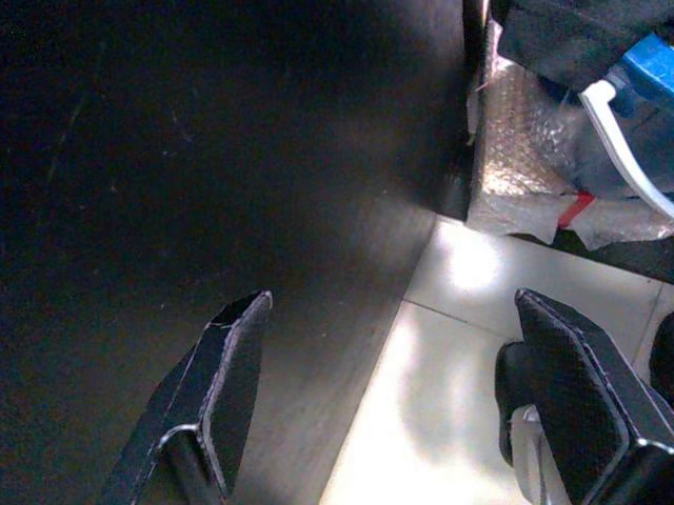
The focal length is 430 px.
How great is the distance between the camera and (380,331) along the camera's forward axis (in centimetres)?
59.9

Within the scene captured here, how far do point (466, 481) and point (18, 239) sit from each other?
0.675 metres

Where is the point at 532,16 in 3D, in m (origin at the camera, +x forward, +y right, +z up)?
(0.178, 0.081, 0.099)

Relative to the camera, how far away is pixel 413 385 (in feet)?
2.140

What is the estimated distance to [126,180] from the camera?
119mm

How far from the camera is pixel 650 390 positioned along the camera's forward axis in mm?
72

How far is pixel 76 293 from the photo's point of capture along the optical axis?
0.382ft

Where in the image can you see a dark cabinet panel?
(189,158)

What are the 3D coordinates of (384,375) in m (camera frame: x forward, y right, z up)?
(0.664, 0.068, -0.198)

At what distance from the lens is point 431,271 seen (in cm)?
66.2

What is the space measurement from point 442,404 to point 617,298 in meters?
0.293

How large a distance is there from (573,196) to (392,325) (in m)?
0.330

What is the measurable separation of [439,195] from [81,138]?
568 mm

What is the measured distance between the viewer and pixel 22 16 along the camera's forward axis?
83 mm

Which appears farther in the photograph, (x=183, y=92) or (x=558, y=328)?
(x=183, y=92)

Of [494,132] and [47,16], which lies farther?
[494,132]

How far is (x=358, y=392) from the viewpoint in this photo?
611mm

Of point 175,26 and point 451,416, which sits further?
point 451,416
